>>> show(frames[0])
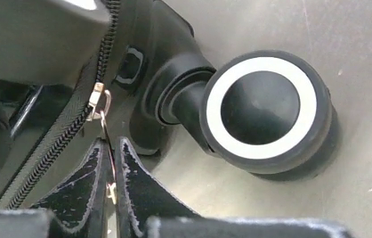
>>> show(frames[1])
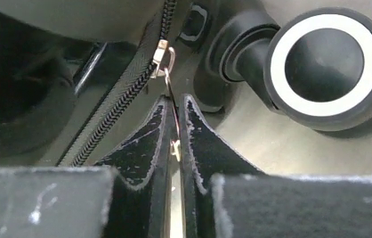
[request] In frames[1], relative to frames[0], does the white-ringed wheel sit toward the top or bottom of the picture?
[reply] top
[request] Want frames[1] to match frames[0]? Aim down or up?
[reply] up
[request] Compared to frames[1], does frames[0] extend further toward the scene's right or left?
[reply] right
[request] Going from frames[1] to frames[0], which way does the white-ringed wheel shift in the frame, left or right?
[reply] left
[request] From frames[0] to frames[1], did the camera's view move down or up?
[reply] down
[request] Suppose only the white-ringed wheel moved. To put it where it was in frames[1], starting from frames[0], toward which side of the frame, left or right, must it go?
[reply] right
